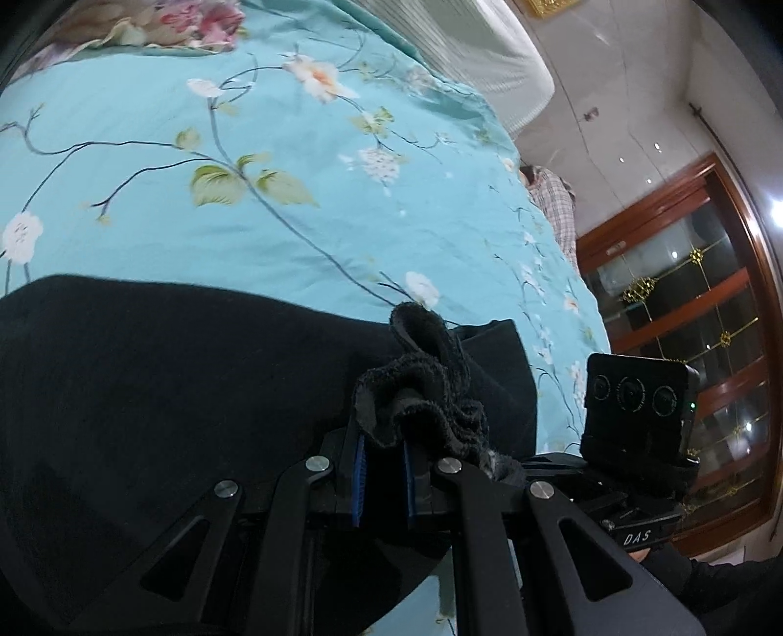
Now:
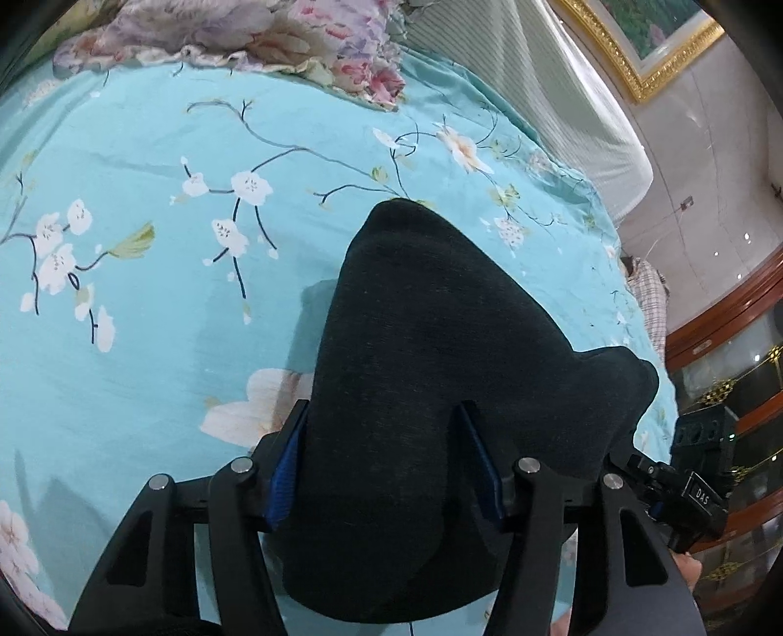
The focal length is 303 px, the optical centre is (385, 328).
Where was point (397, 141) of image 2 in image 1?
[223, 85]
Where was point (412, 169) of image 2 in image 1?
[238, 117]
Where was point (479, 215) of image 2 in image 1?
[338, 152]
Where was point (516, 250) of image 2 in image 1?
[391, 186]
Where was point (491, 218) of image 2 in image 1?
[354, 152]
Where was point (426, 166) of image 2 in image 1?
[259, 108]
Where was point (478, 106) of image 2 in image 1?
[341, 27]
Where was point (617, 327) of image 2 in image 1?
[526, 248]
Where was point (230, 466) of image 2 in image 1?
on the gripper
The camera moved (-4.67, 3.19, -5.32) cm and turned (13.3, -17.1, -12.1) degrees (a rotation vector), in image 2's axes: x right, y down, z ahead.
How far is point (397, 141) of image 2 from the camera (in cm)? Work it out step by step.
Same point in image 1: (223, 85)
Lens distortion: too large to triangulate
Estimated depth ≈ 27.8 cm
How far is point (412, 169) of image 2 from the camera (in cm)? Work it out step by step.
Same point in image 1: (238, 117)
Lens distortion: too large to triangulate
Estimated depth ≈ 26.4 cm
